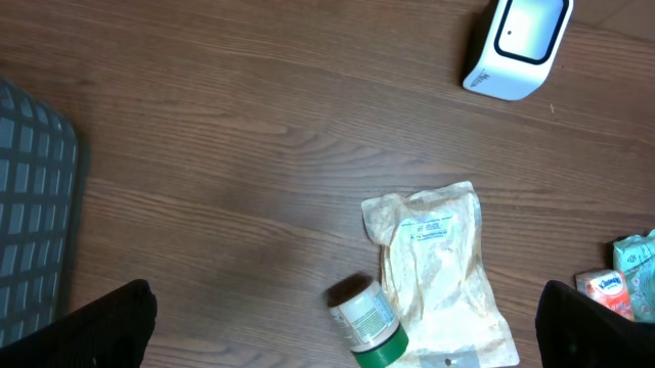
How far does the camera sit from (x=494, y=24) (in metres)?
0.401

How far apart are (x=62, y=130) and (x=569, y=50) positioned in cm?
67.0

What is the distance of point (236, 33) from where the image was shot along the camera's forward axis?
44.4cm

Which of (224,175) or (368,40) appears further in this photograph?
(368,40)

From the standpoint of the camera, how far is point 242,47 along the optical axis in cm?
44.3

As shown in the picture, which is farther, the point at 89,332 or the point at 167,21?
the point at 167,21

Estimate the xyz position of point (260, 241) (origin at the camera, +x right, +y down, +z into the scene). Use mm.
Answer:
(-87, 72, 422)

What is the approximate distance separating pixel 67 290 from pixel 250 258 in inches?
8.73

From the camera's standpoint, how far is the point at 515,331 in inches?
17.26

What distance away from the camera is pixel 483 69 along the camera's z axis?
1.352ft

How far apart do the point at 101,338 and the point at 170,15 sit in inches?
18.76

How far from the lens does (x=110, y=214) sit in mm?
410

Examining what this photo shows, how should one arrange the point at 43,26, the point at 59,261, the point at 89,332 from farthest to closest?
1. the point at 43,26
2. the point at 59,261
3. the point at 89,332

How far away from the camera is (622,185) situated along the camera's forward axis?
471 mm

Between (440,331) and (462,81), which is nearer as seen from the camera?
(440,331)

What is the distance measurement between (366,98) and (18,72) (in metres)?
0.445

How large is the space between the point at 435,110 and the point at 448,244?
0.599ft

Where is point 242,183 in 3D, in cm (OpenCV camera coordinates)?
(-11.2, -0.2, 42.6)

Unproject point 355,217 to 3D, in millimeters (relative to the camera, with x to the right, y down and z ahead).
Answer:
(34, 42, 434)

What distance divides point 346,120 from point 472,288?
26.7 cm

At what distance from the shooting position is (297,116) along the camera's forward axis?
0.440 m

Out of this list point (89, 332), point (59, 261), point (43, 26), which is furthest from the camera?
point (43, 26)

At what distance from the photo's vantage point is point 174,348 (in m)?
0.402
